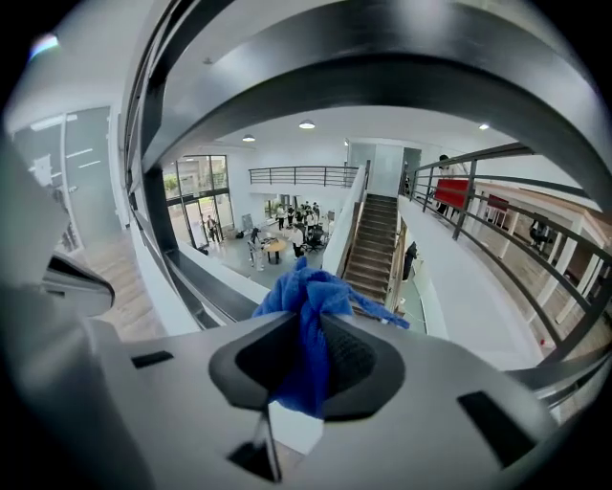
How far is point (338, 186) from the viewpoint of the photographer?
592.9 cm

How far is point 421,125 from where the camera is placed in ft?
11.375

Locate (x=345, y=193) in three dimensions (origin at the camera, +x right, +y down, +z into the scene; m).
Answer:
(1.613, -1.974, 5.834)

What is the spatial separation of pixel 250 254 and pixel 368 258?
16.341 feet

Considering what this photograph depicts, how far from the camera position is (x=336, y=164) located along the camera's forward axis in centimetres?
599.0

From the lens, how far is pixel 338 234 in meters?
2.750

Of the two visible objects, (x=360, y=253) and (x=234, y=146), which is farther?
(x=234, y=146)

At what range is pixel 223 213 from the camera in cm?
716.7

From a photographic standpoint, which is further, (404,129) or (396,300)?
(404,129)

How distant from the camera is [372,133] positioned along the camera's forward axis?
4442 mm

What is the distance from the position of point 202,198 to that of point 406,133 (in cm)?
909.2

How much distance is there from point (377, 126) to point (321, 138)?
8.176ft

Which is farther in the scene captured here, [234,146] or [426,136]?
[234,146]

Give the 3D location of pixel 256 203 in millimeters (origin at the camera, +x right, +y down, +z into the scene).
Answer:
(-3290, -2394, 8871)

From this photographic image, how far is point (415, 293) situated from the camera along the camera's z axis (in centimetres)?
414.3

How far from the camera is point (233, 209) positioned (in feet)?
24.686

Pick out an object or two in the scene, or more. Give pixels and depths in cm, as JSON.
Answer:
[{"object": "railed balcony", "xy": [307, 174], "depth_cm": 643.2}, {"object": "wide staircase", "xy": [378, 244], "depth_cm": 413.3}]

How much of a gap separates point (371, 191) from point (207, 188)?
7.606 metres
